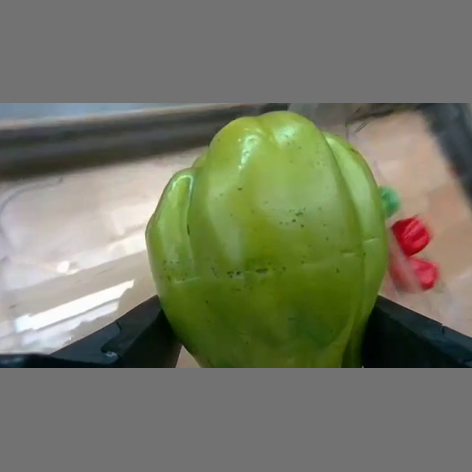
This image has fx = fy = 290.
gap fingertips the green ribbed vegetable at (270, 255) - 4.3 cm.
